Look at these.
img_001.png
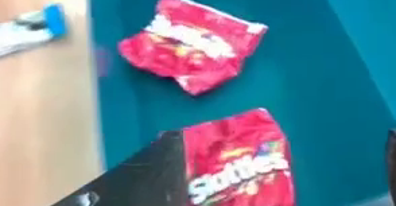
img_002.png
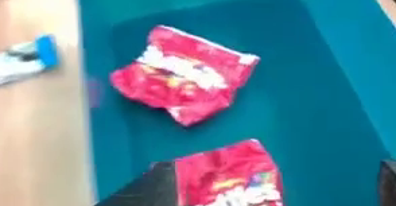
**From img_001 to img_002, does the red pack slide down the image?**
yes

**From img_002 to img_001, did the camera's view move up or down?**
down

